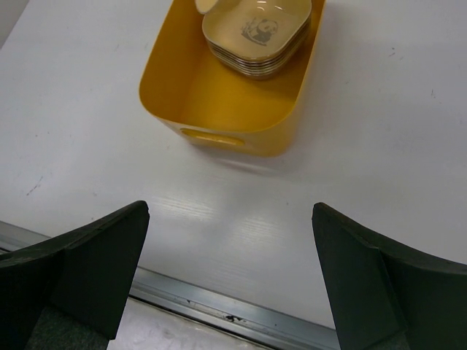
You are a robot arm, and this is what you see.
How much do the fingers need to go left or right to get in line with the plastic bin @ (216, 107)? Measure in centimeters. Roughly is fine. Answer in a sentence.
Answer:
The TCP must translate sideways to align with the plastic bin @ (216, 107), by 3cm left.
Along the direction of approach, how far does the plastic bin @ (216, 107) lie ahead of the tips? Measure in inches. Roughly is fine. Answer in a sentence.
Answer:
The plastic bin @ (216, 107) lies ahead of the gripper tips, along the gripper axis, by 12in.
